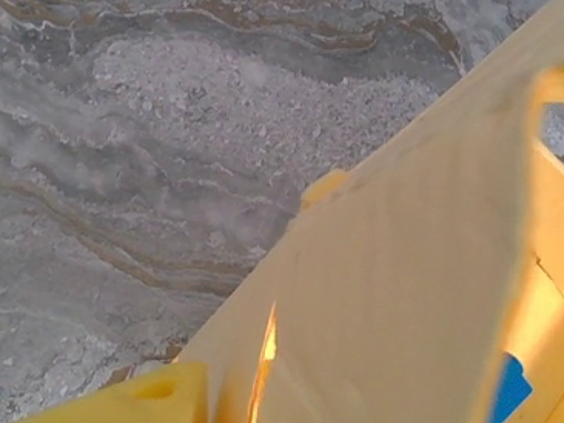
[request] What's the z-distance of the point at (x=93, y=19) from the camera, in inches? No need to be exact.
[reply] 9
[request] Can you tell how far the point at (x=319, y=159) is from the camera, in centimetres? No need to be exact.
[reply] 24
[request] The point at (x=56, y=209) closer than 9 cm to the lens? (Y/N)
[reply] N
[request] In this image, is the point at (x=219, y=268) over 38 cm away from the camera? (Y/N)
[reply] N
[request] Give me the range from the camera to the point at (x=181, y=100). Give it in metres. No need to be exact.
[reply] 0.23
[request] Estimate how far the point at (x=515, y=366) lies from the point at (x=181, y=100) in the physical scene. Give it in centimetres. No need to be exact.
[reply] 15
